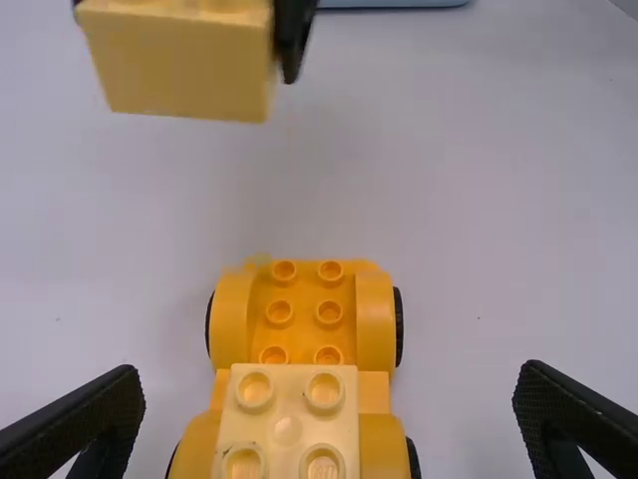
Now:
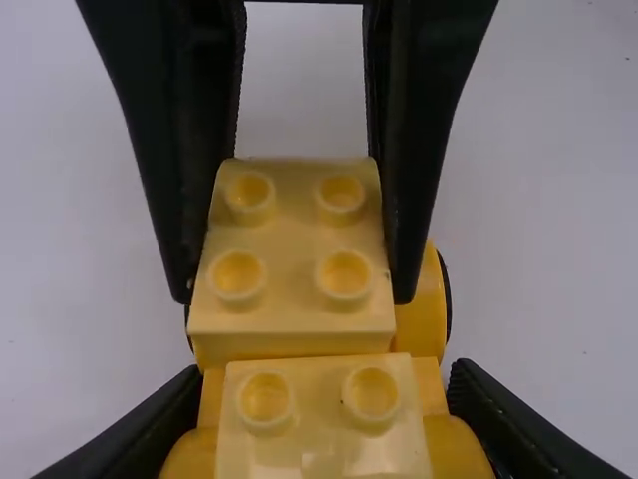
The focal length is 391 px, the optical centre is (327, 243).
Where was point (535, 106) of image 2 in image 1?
[559, 175]
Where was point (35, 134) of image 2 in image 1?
[133, 181]
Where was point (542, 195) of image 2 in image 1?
[563, 257]
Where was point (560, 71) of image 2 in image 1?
[582, 144]
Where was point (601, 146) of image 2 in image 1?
[617, 215]
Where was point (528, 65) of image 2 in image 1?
[554, 137]
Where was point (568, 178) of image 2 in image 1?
[587, 243]
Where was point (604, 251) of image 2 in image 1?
[617, 311]
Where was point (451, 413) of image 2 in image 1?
on the gripper
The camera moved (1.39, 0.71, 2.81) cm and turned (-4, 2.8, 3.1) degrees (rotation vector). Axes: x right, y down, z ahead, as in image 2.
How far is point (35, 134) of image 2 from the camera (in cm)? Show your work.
Match in image 1: (133, 181)
Lens distortion: small
Without the rotation = (133, 181) rotated by (4, -2.8, -3.1) degrees = (102, 162)
Shift in x = 102 − 35 = 67 px
Pixels from centre = 102 − 327 = -225 px
Depth = (focal length × move right − pixels from centre × move ahead) ÷ shift = (391 × 1.39 − (-225) × 2.81) ÷ 67 = (543.49 − (-632.25)) ÷ 67 = 1175.74 ÷ 67 = 17.5 cm
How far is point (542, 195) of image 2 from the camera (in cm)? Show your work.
Match in image 1: (563, 257)
Lens distortion: small
Without the rotation = (563, 257) rotated by (4, -2.8, -3.1) degrees = (538, 218)
Shift in y = 218 − 195 = 23 px
Pixels from centre = 218 − 243 = -25 px
Depth = (focal length × move down − pixels from centre × move ahead) ÷ shift = (391 × 0.71 − (-25) × 2.81) ÷ 23 = (277.61 − (-70.25)) ÷ 23 = 347.86 ÷ 23 = 15.1 cm
